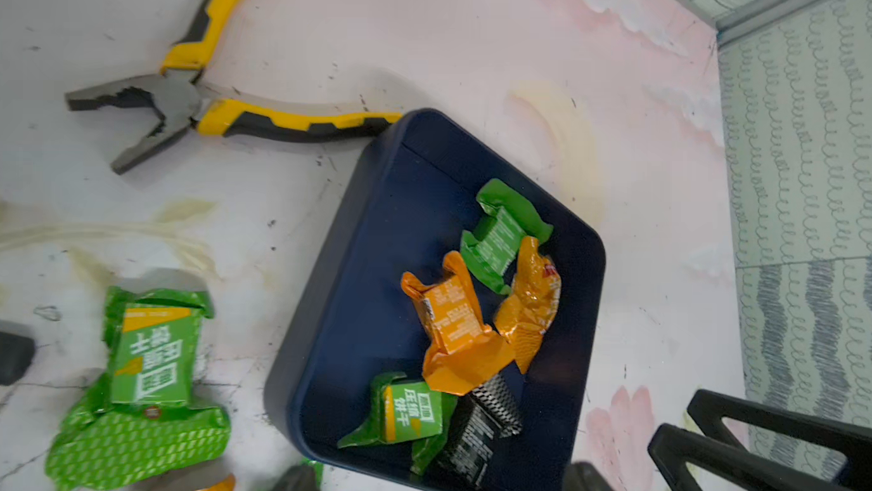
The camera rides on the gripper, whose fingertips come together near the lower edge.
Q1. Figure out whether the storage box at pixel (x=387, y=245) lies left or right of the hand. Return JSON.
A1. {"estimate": "left"}

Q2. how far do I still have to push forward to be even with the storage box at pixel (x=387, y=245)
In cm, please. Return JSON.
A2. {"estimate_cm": 19.3}

